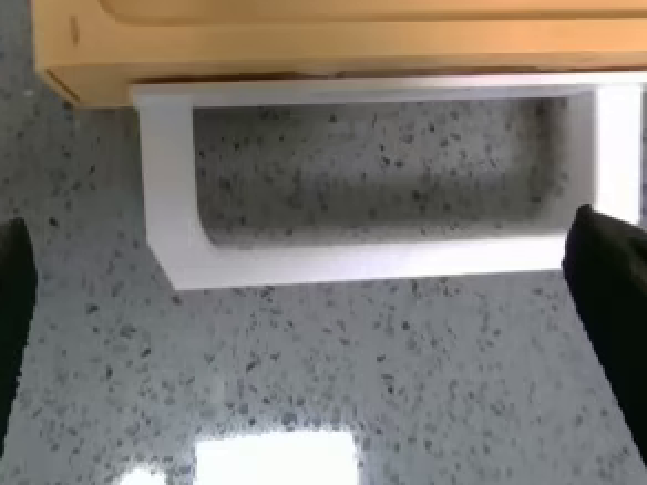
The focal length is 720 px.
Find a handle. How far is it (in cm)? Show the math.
Position in the image: (204, 266)
Edges: (146, 187), (639, 170)
Apparent size = √((639 − 146)² + (187 − 170)²) = 493 px
Actual size ≈ 14.4 cm
Distance from the camera = focal length × actual size ÷ apparent size = 720 × 14.4 ÷ 493 = 21.0 cm
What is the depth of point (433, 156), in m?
0.248
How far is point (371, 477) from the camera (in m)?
0.255
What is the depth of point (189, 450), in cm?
24.8
